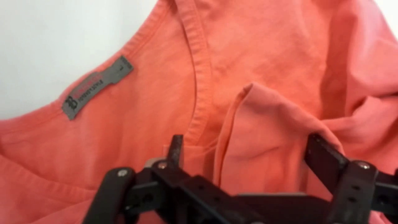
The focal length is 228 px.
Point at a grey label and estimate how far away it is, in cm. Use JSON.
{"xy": [98, 88], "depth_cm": 17.2}
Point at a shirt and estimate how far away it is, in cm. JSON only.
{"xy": [264, 46], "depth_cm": 17.0}
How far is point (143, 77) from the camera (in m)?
0.174
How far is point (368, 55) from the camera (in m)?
0.152
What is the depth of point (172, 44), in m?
0.172
